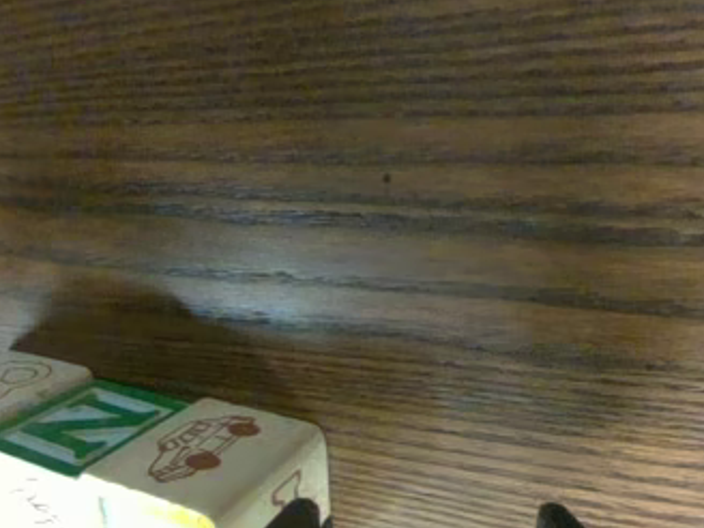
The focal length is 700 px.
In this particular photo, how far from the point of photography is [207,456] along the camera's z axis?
125 mm

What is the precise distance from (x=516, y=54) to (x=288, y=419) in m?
0.079

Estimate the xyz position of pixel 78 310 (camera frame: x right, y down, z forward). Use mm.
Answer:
(-60, 10, 160)

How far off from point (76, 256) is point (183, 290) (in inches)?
1.17

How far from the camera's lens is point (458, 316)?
11.3 cm

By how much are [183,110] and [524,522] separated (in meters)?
0.095

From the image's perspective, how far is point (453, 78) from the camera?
0.104 m

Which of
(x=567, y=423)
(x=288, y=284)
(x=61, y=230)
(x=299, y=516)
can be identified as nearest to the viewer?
(x=299, y=516)

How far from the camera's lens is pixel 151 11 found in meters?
0.129

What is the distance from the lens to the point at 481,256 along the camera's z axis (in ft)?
0.355

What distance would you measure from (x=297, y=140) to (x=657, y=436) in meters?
0.075

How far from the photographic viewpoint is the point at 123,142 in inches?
5.53

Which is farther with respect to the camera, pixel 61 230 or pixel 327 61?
pixel 61 230

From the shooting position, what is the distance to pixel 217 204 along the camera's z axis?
0.132 meters

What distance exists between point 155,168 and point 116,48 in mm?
23

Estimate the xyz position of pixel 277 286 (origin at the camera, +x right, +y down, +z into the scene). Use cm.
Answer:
(-1.3, 0.4, 13.0)

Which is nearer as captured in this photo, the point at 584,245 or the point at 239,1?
the point at 584,245

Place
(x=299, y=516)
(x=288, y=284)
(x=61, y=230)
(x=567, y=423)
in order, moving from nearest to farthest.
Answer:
(x=299, y=516)
(x=567, y=423)
(x=288, y=284)
(x=61, y=230)

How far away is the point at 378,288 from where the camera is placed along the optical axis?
0.119 meters

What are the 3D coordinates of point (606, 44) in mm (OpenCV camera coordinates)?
(35, -30, 92)

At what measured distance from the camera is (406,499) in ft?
0.417

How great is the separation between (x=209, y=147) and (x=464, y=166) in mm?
49

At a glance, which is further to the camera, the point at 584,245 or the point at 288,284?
the point at 288,284
